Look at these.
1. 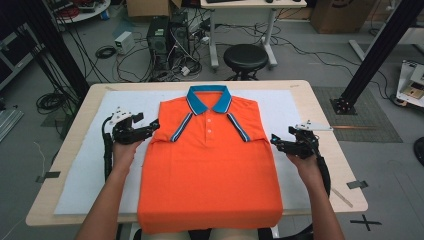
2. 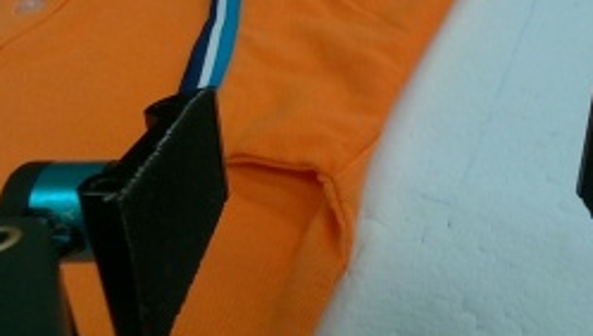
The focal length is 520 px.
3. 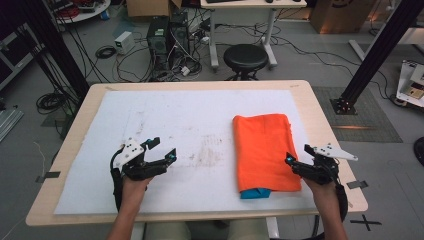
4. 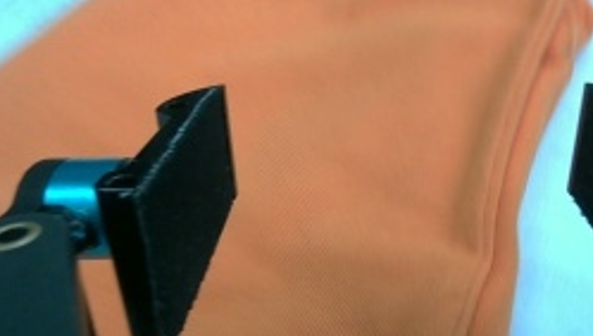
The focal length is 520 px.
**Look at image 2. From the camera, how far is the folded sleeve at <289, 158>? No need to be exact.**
17cm.

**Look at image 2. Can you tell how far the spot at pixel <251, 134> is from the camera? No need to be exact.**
19cm.

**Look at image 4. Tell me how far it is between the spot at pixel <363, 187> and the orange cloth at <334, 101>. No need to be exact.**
4cm.

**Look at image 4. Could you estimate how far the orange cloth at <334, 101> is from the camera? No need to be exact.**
21cm.

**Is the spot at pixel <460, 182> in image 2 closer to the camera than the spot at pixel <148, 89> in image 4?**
Yes.

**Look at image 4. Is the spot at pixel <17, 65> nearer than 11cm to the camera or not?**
No.

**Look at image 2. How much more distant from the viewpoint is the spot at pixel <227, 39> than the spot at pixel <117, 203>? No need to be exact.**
15cm.

